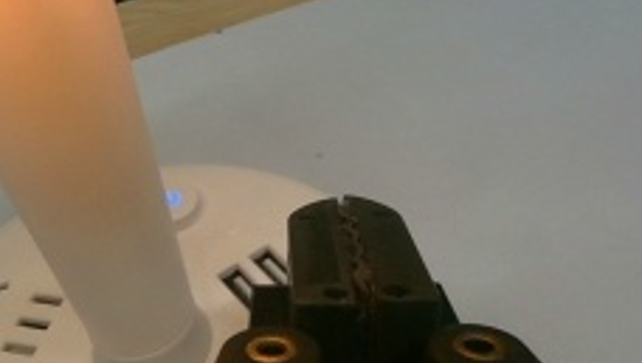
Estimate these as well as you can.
<question>Find the distance between the spot at (294, 52) and the camera.
a: 17.4 inches
b: 10.3 inches
c: 3.6 inches
d: 6.1 inches</question>
<answer>b: 10.3 inches</answer>
<question>What's the range from the camera to the spot at (587, 35)?
a: 10.5 inches
b: 6.1 inches</question>
<answer>a: 10.5 inches</answer>
<question>Which is closer to the camera if you compare the spot at (111, 274) and the spot at (603, 147)?
a: the spot at (603, 147)
b: the spot at (111, 274)</question>
<answer>b: the spot at (111, 274)</answer>
<question>Work out whether the spot at (474, 310) or the spot at (623, 57) is the more distant one.
a: the spot at (474, 310)
b: the spot at (623, 57)</question>
<answer>b: the spot at (623, 57)</answer>
<question>What's the camera's distance to the spot at (204, 347)?
a: 2.4 inches
b: 1.2 inches
c: 4.7 inches
d: 9.4 inches</question>
<answer>c: 4.7 inches</answer>
<question>Estimate, in the real 3D scene, the distance from the spot at (111, 274) to the spot at (294, 52).
a: 2.3 inches
b: 7.2 inches
c: 4.1 inches
d: 1.3 inches</question>
<answer>b: 7.2 inches</answer>
